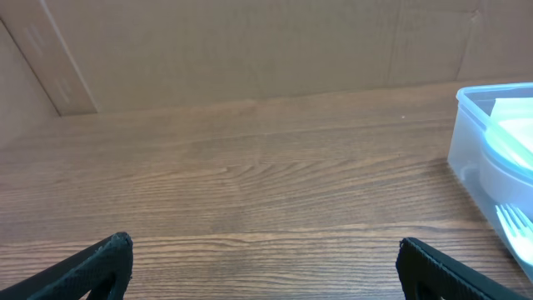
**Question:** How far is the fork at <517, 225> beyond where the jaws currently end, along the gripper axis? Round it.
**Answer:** 5 in

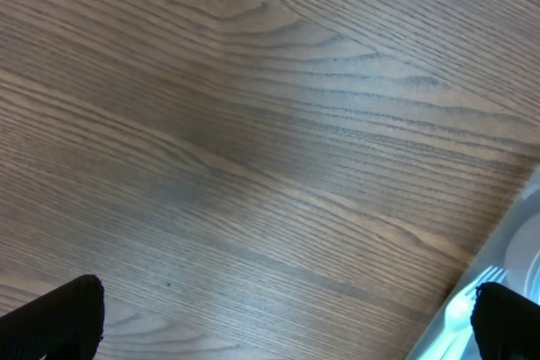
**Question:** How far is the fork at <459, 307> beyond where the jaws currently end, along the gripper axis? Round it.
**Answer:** 7 in

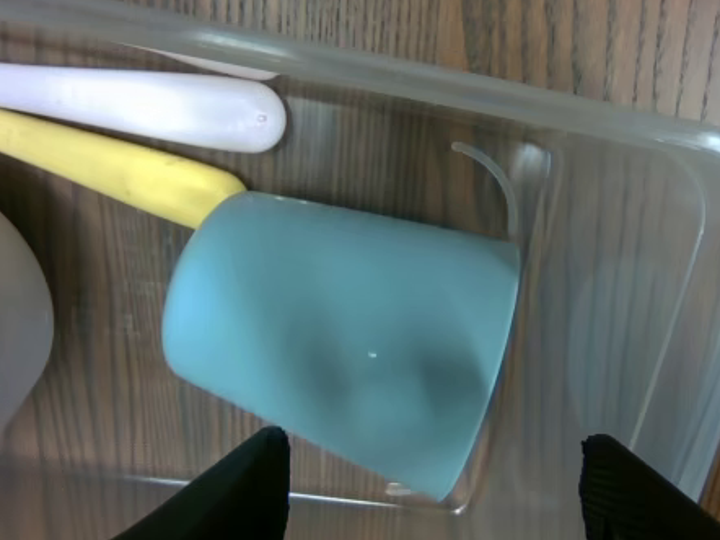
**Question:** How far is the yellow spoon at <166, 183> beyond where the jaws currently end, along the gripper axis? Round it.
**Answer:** 4 in

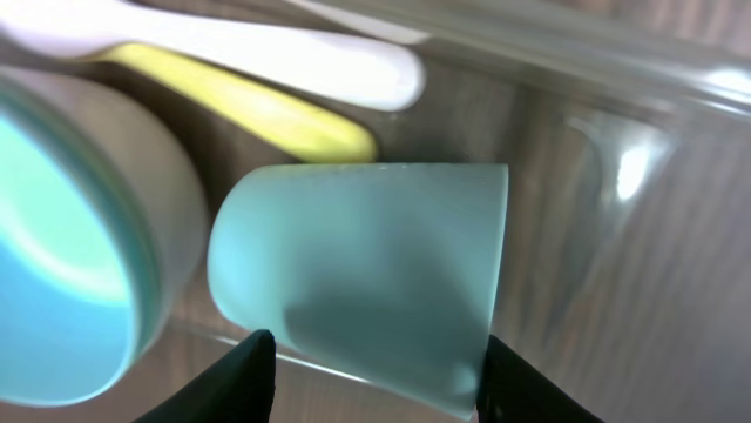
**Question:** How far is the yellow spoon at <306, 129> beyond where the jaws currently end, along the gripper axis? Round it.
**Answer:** 3 in

